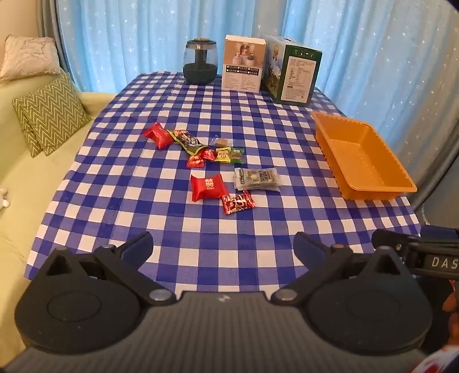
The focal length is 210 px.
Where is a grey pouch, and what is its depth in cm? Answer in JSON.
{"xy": [257, 179], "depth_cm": 37.8}
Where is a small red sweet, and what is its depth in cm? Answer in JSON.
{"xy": [238, 202], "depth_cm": 34.8}
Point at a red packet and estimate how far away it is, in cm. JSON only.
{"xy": [208, 187], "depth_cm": 35.1}
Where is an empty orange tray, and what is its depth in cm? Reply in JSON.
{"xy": [364, 161], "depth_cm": 48.7}
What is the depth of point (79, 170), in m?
0.383
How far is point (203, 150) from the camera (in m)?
0.425
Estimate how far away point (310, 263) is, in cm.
10.5
